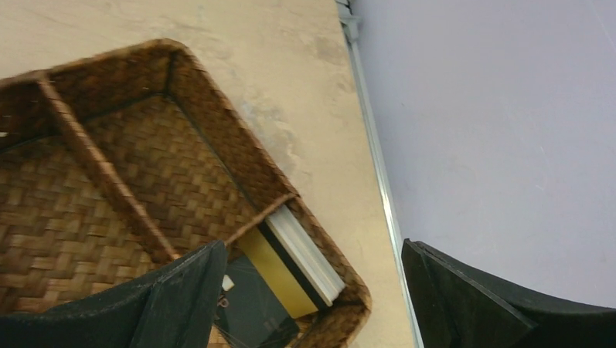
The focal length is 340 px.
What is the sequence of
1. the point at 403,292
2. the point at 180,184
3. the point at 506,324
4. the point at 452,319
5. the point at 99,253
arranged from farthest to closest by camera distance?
1. the point at 403,292
2. the point at 180,184
3. the point at 99,253
4. the point at 452,319
5. the point at 506,324

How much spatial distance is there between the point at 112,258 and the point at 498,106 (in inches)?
14.34

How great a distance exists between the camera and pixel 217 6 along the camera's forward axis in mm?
389

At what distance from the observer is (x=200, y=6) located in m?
0.377

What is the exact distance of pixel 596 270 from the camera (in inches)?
9.66

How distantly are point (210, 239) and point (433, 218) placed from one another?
0.252 meters

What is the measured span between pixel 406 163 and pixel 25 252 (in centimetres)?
38.2

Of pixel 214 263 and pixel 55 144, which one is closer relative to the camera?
pixel 214 263

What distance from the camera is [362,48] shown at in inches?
21.02

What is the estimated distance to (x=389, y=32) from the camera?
0.477 m

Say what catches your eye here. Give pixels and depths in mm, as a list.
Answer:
- orange-gold card (277, 275): 279 mm
- basket (210, 109): 279 mm
- dark card (251, 313): 274 mm

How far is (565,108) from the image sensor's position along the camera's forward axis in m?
0.269

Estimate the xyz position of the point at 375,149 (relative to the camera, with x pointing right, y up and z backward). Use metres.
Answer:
(0.089, 0.033, -0.441)

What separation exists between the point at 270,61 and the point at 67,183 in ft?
0.793

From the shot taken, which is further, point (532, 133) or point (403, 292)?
point (403, 292)

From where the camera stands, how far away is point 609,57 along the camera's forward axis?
24.4 cm

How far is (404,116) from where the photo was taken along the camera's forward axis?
1.441 ft

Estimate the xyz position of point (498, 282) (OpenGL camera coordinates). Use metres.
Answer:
(0.054, -0.031, -0.092)
